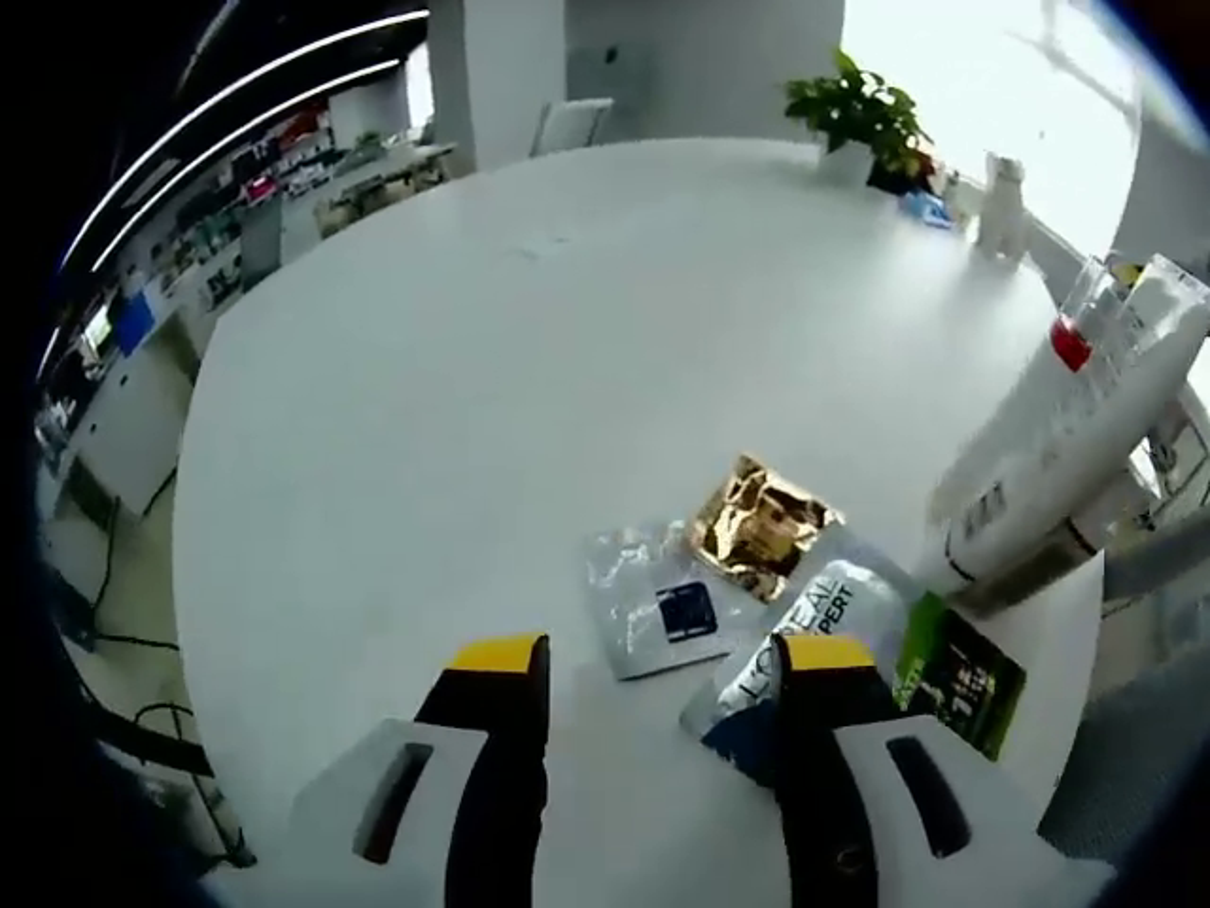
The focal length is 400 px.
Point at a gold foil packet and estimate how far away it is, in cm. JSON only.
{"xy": [759, 524], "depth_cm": 17.4}
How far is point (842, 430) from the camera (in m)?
0.21
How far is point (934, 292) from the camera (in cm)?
35.2
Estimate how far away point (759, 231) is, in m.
0.39
